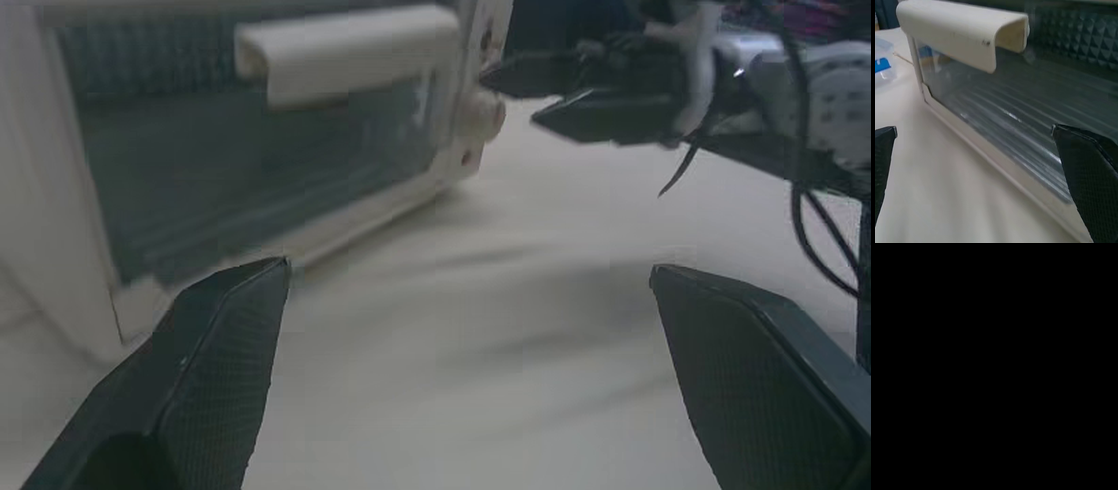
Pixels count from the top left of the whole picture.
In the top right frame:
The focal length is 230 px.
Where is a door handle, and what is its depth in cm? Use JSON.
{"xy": [959, 31], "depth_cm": 14.8}
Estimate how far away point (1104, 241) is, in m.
0.07
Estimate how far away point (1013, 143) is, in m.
0.23
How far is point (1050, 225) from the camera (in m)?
0.19
